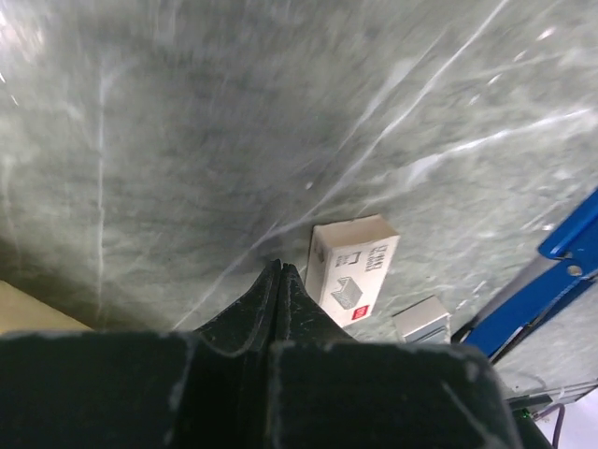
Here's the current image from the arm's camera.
Find out if the tan-and-white box at [353, 268] is farther than 80mm from the camera
A. Yes
B. No
A. Yes
Give me the range from the camera to pixel [154, 108].
A. 97mm
B. 49mm
A. 97mm
closer one? pixel [233, 305] / pixel [536, 351]
A. pixel [536, 351]
B. pixel [233, 305]
B. pixel [233, 305]
Is pixel [280, 272] more in the foreground than pixel [269, 18]?
A. No
B. Yes
A. No
What's the camera's distance to pixel [260, 57]?
A. 196mm
B. 24mm
C. 49mm
D. 98mm
D. 98mm
i need the depth for pixel [227, 157]
A. 69mm
B. 114mm
B. 114mm
Estimate, in the real 3D scene, the distance from pixel [260, 57] to the tan-and-white box at [353, 268].
A. 48mm
B. 277mm
C. 155mm
D. 86mm
D. 86mm
